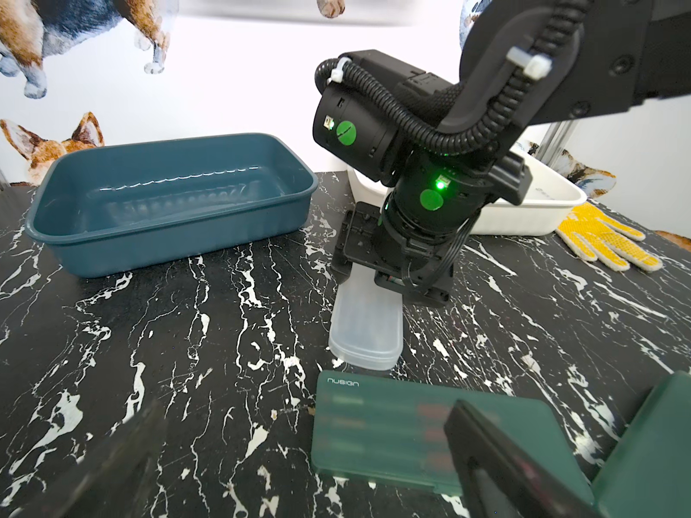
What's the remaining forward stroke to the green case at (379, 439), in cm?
Approx. 7.7 cm
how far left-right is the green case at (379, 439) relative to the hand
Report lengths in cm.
Right: 5.5 cm
